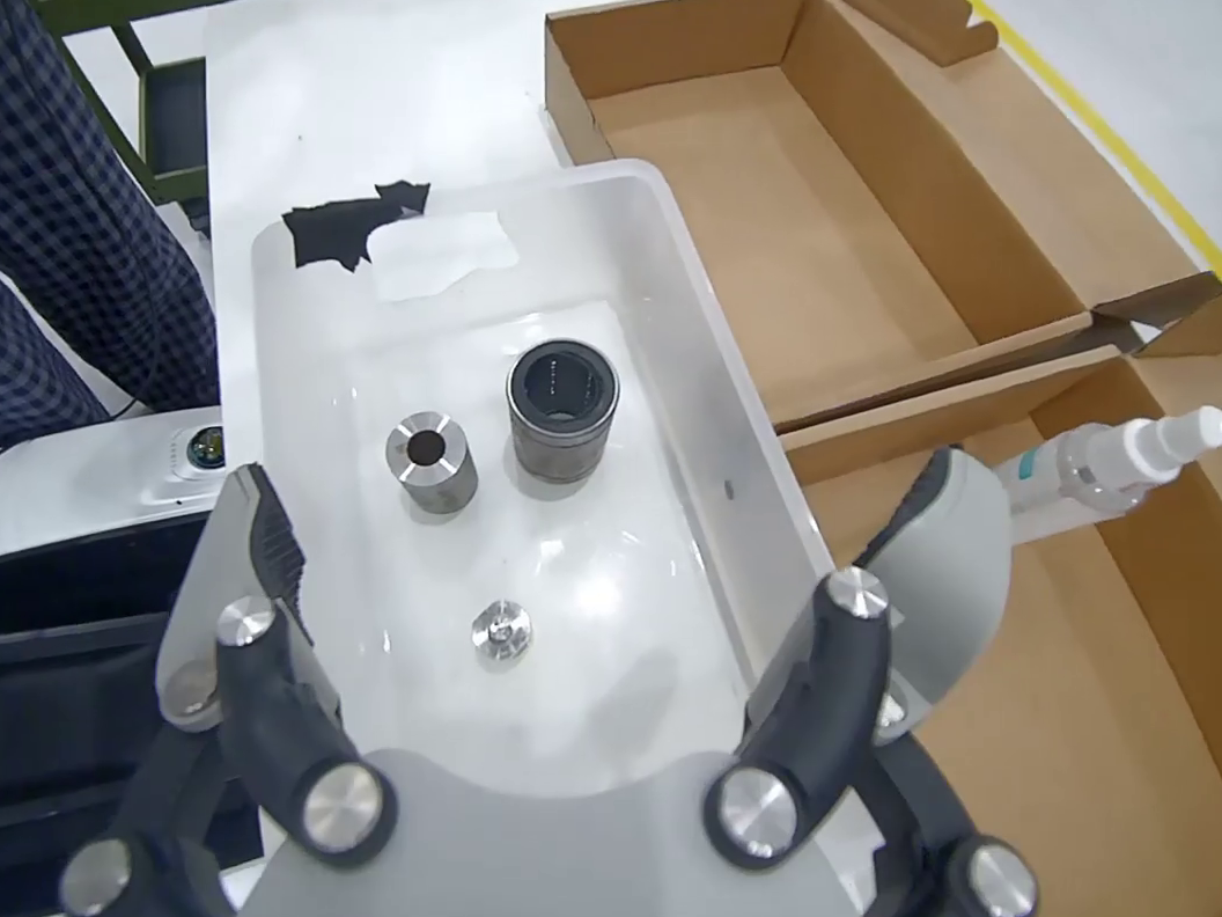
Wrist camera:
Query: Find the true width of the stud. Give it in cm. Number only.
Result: 3
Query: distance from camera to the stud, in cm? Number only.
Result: 25
